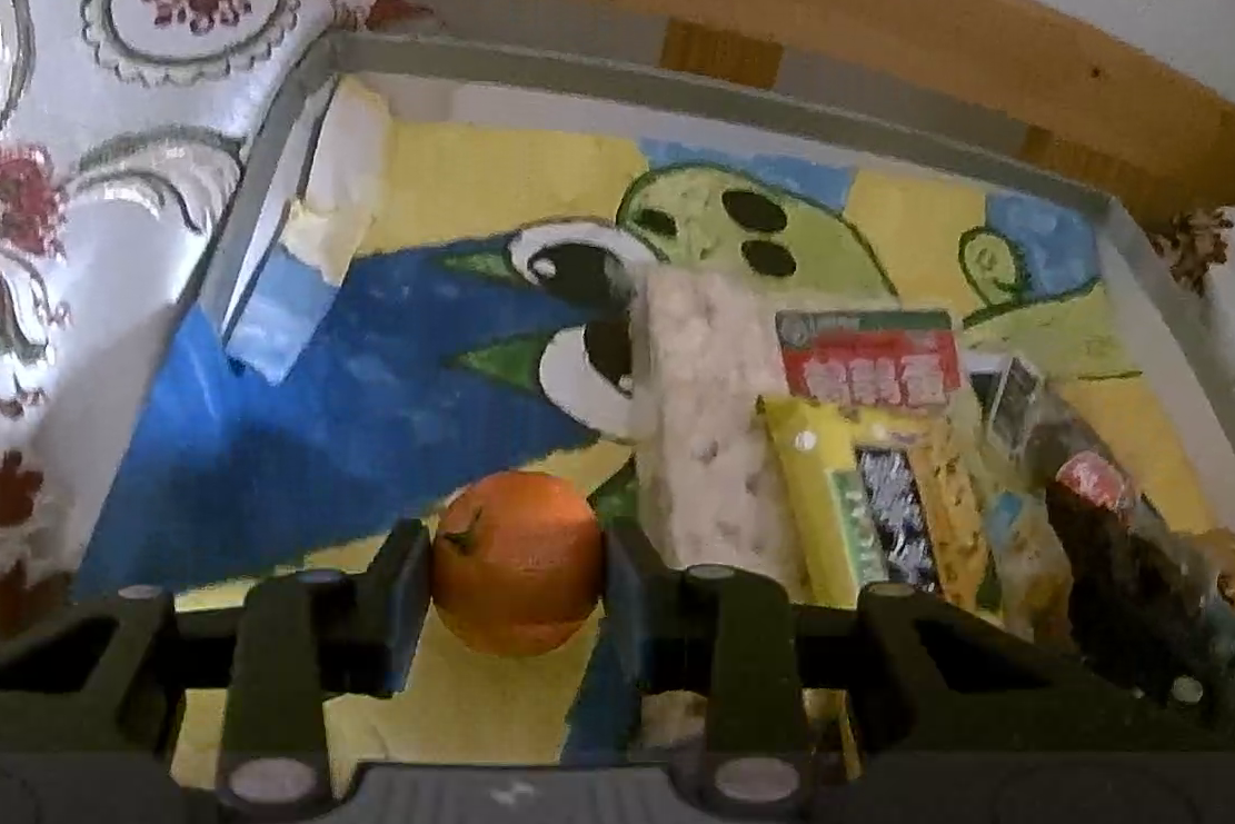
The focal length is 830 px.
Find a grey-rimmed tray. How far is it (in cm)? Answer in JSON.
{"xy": [730, 92], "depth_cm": 29.4}
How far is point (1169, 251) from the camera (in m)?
0.311
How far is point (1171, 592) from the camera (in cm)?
12.8
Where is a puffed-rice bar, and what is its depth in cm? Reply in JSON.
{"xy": [705, 415], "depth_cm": 19.1}
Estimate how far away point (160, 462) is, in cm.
15.7
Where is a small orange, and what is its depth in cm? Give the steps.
Position in the image: (518, 558)
Edge pixels: (517, 470), (517, 657)
Span in the image = 657 - 470 = 187 px
Physical span ≈ 3.2 cm
Depth = focal length × physical span / span in the image = 830 × 3.2 / 187 = 14.2 cm
